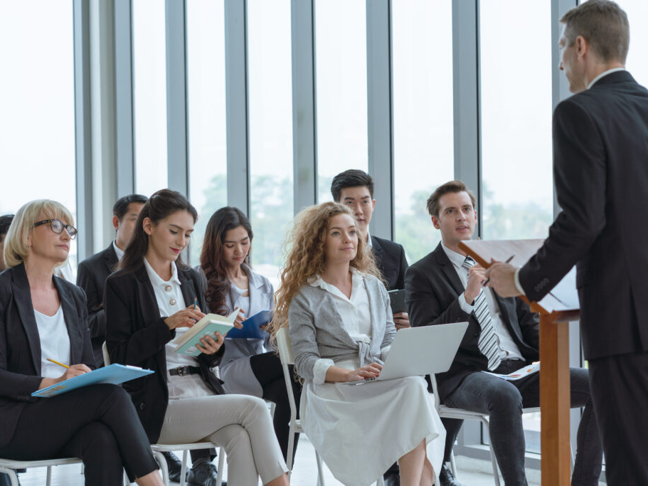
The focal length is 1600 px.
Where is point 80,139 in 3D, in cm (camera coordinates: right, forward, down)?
(-230, 1512, -98)

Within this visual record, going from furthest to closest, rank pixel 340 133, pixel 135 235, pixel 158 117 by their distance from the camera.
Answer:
pixel 158 117, pixel 340 133, pixel 135 235

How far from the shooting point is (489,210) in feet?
30.0

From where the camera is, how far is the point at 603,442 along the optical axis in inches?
166

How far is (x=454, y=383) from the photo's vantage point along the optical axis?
708 centimetres

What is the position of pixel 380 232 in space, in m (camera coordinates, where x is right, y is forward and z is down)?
(0.36, 10.23, -0.07)

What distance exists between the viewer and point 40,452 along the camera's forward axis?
18.4 feet

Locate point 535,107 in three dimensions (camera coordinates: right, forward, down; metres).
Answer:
(1.14, 8.61, -0.73)

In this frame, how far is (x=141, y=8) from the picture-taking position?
1479cm

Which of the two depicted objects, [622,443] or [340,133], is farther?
[340,133]

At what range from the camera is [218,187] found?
13.2 meters

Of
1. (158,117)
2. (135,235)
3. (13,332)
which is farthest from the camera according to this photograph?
(158,117)

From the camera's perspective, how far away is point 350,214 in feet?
24.3

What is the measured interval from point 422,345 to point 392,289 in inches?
102

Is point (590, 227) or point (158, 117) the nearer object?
point (590, 227)

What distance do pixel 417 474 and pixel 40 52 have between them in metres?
9.79

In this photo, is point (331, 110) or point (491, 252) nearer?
point (491, 252)

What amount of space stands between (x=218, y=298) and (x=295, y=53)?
3079mm

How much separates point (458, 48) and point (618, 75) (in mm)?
4849

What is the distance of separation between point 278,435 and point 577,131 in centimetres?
406

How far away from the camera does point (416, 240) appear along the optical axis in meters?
10.00

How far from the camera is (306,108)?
37.0 feet

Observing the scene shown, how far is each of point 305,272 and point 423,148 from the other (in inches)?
109
